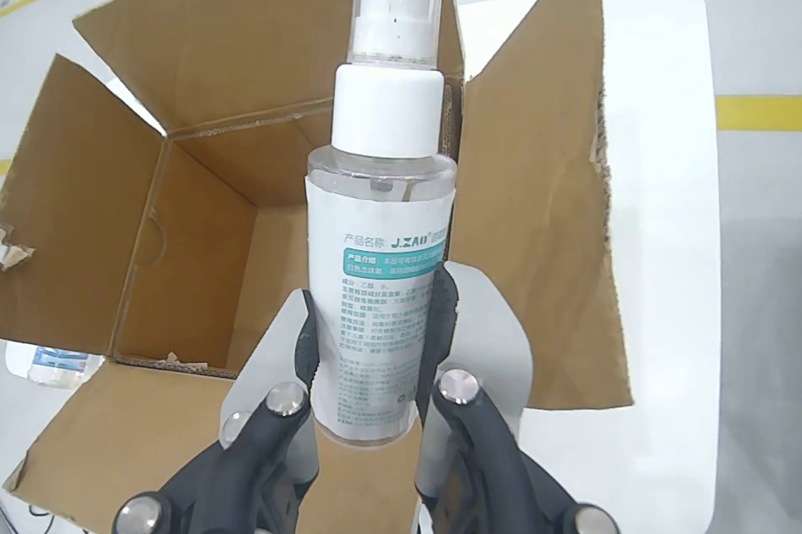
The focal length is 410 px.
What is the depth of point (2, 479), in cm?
142.7
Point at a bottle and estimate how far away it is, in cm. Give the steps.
Location: (381, 188)
Edge pixels: (308, 172), (454, 186)
Apparent size = √((454 - 308)² + (186 - 172)²) = 147 px
Real size ≈ 3.8 cm
Distance from the camera = focal length · real size / apparent size = 410 · 3.8 / 147 = 10.6 cm
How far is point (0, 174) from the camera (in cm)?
209.6
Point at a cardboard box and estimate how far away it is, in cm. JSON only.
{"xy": [152, 253], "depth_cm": 39.6}
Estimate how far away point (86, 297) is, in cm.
33.7
